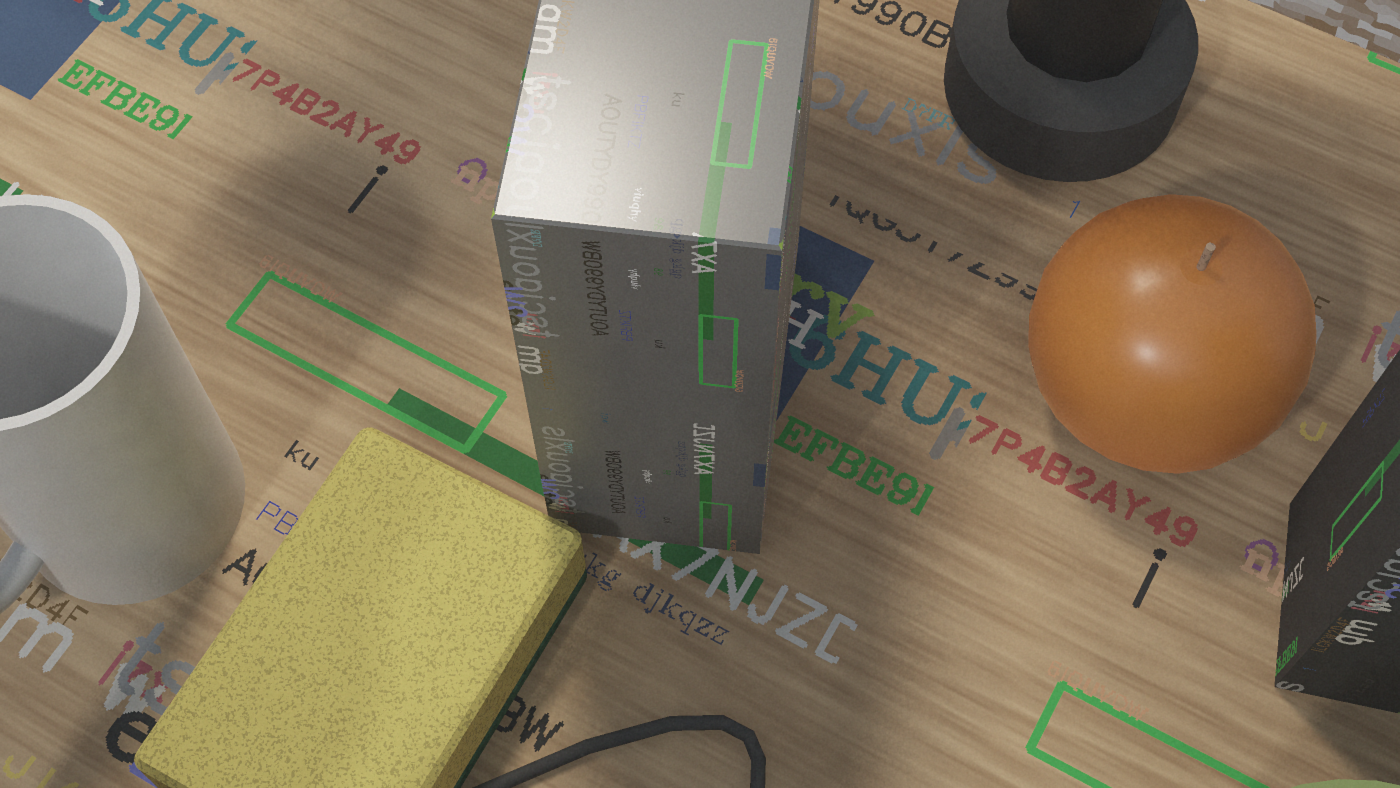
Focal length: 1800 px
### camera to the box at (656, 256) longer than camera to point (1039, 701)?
No

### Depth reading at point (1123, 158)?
Approx. 56.7 cm

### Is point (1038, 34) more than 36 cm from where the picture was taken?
Yes

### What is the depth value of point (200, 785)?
Approx. 45.8 cm

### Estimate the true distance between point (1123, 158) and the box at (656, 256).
Approx. 24.0 cm

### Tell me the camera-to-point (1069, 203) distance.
Approx. 57.4 cm

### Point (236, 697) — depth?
Approx. 46.8 cm

